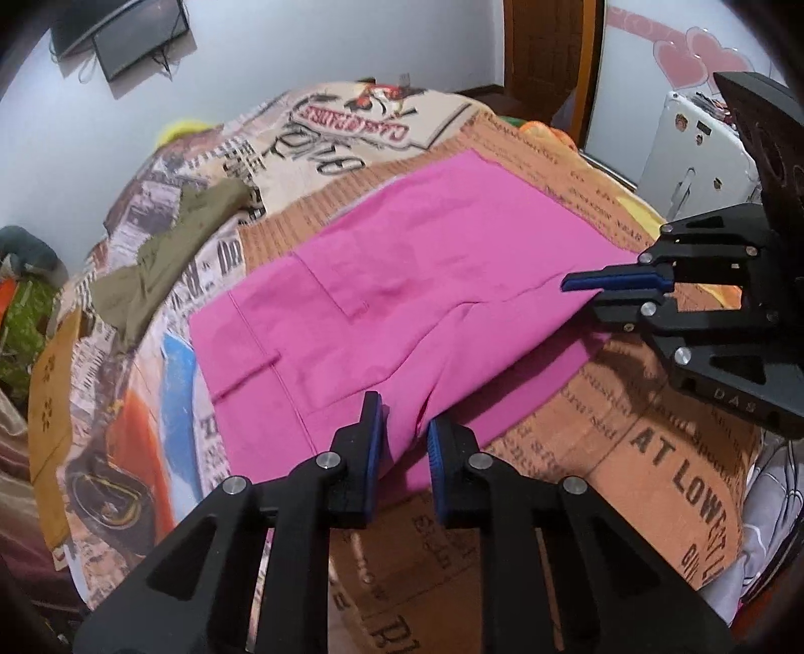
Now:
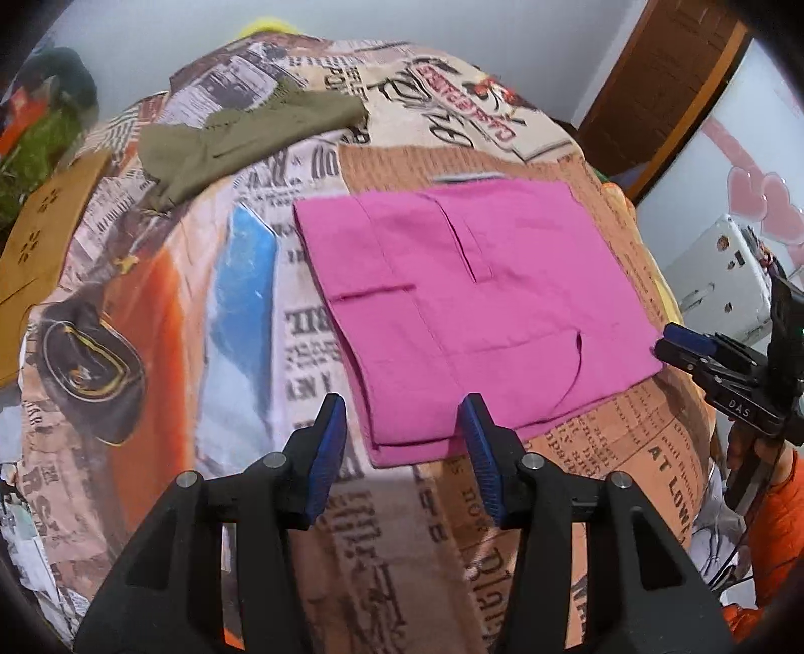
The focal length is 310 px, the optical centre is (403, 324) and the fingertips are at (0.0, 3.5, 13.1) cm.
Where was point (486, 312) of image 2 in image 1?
[358, 352]
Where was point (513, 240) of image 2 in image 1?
[404, 246]
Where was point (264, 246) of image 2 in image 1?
[188, 362]
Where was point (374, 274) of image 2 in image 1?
[244, 362]
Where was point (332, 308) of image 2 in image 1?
[216, 408]
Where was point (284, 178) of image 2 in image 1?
[199, 287]
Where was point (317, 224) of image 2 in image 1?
[202, 332]
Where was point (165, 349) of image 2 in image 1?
[156, 471]
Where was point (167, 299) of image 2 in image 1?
[145, 430]
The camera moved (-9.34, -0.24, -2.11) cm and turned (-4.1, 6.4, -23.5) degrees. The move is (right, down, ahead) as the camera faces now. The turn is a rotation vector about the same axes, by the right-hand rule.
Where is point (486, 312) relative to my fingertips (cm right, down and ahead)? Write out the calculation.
Same point in image 1: (358, 352)
Lens distortion: small
Without the rotation = (358, 352) rotated by (4.1, -6.4, 23.5) degrees = (320, 303)
Shift in x = 320 − 486 = -166 px
Pixels from centre = 320 − 403 = -83 px
Depth = (focal length × move right − pixels from centre × move ahead) ÷ shift = (310 × (-9.34) − (-83) × (-2.11)) ÷ (-166) = (-2895.4 − 175.13) ÷ (-166) = -3070.53 ÷ (-166) = 18.5 cm
Right of the camera = (x − centre x) × depth ÷ focal length = (486 − 403) × 18.5 ÷ 310 = 5.0 cm
Down from the camera = (y − centre y) × depth ÷ focal length = (312 − 324) × 18.5 ÷ 310 = -0.7 cm
From the fingertips = (right, down, depth) − fingertips = (5.0, -0.7, 18.5) − (0.0, 3.5, 13.1) = (5.0, -4.2, 5.4) cm
Between the fingers? no
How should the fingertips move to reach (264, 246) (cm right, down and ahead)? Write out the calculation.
Same point in image 1: (188, 362)
Lens distortion: too large to triangulate
Depth by eye ≈ 20.9 cm
Right of the camera ≈ -10.4 cm
Down from the camera ≈ -5.8 cm
From the fingertips = (right, down, depth) − fingertips = (-10.4, -5.8, 20.9) − (0.0, 3.5, 13.1) = (-10.4, -9.3, 7.8) cm
Between the fingers? no
